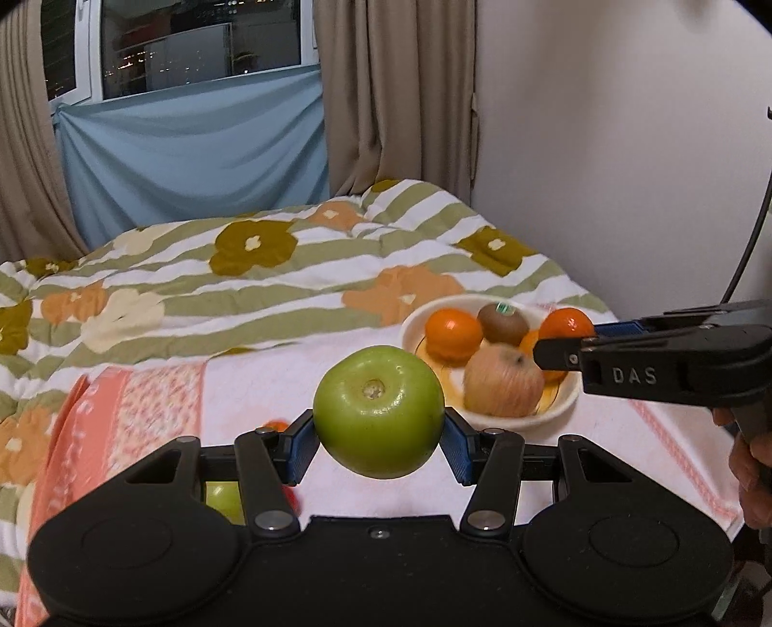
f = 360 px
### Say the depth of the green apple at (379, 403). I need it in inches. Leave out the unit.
4.8

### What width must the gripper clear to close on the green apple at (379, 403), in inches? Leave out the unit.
1.9

